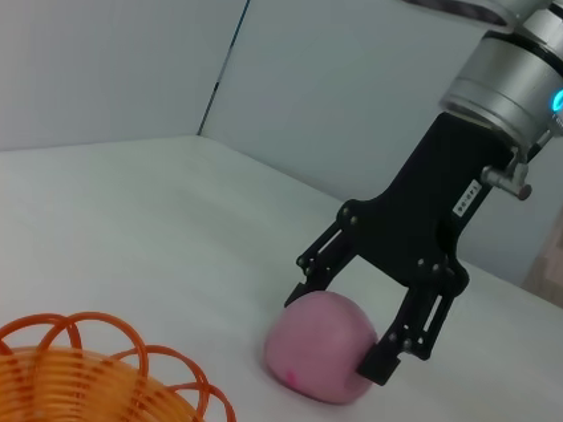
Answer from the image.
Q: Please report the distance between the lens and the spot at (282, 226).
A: The depth is 71.0cm.
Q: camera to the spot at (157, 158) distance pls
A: Around 76.4cm.
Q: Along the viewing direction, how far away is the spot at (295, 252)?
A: That's 65.4cm.
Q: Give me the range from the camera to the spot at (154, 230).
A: It's 58.4cm away.
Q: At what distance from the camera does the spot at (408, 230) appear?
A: Roughly 42.4cm from the viewpoint.
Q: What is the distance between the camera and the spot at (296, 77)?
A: Approximately 88.6cm.
